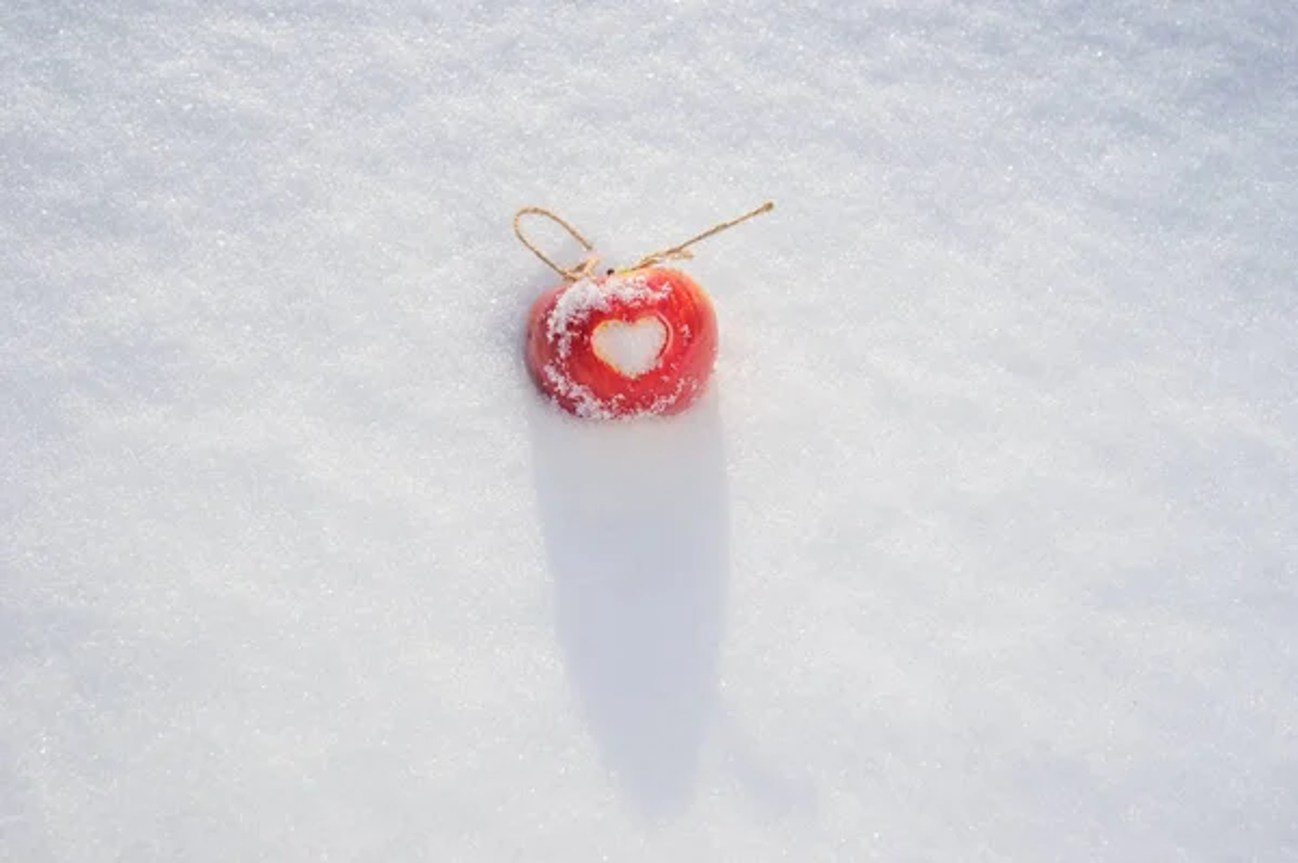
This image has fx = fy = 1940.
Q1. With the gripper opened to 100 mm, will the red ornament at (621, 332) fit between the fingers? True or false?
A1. true

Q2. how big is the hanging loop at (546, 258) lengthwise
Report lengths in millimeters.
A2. around 38 mm

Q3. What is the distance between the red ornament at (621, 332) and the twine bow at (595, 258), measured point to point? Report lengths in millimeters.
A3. around 52 mm

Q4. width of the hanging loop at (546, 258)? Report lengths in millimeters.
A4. around 19 mm

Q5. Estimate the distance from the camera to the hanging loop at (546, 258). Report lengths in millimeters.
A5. around 780 mm

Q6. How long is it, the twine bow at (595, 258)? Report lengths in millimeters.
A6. around 104 mm

